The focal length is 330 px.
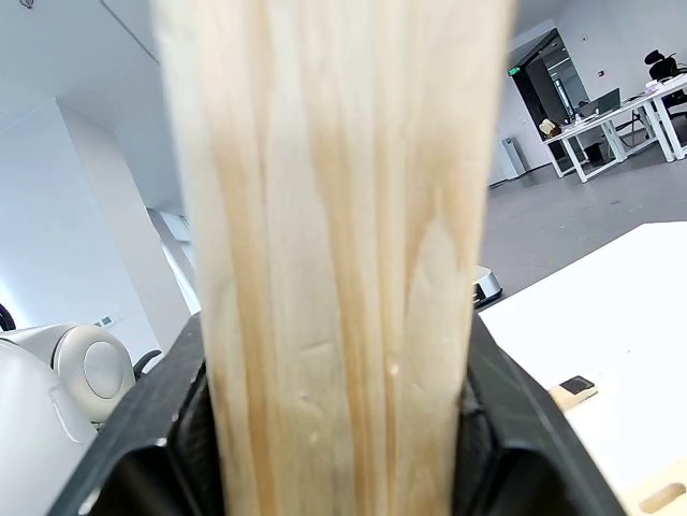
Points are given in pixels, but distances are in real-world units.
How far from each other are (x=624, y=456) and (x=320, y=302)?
345 millimetres

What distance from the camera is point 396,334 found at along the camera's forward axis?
0.179 feet

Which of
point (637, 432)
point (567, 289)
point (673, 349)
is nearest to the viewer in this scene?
point (637, 432)

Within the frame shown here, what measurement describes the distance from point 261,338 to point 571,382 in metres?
0.411

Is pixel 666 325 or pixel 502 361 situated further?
pixel 666 325

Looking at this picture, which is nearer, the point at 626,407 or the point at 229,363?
the point at 229,363

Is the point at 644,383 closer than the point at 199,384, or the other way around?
the point at 199,384

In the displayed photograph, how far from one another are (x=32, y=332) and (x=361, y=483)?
21.8 centimetres

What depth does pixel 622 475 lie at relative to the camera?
0.251m

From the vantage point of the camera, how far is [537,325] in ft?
1.665

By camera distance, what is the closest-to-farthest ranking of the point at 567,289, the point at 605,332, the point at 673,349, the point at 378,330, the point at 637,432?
1. the point at 378,330
2. the point at 637,432
3. the point at 673,349
4. the point at 605,332
5. the point at 567,289

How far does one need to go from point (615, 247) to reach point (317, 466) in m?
0.758

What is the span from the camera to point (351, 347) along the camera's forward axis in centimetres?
5.5

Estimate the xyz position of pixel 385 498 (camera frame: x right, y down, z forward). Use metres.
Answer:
(0.009, 0.042, 0.063)

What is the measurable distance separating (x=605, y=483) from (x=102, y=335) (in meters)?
0.269

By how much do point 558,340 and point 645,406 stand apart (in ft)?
0.528

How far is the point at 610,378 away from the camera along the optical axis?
342mm

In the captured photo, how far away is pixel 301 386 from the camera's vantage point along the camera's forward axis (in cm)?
5.6

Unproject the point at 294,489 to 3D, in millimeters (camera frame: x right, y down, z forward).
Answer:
(-8, 40, 62)

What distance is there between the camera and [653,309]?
1.336 feet

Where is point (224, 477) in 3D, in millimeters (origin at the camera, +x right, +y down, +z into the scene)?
(-22, 37, 62)

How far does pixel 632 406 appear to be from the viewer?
0.984 ft

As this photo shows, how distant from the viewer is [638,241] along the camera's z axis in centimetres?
58.6
